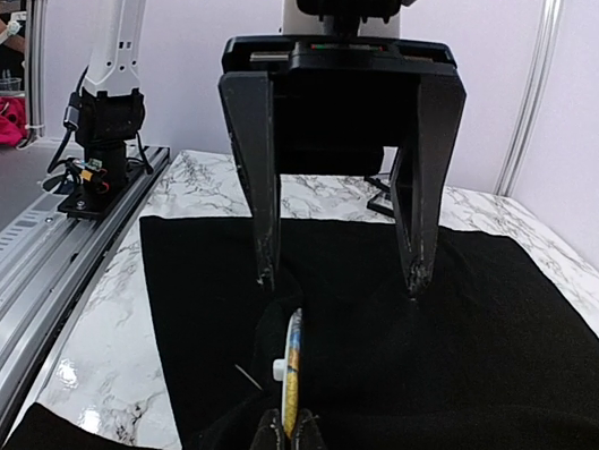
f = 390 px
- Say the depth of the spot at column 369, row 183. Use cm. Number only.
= 66.7
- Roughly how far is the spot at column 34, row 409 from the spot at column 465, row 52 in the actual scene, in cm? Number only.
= 82.9
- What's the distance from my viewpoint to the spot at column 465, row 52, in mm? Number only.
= 667
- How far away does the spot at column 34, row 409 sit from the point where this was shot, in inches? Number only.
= 7.0
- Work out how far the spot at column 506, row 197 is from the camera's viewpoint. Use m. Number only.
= 0.770
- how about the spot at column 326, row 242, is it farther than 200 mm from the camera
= Yes
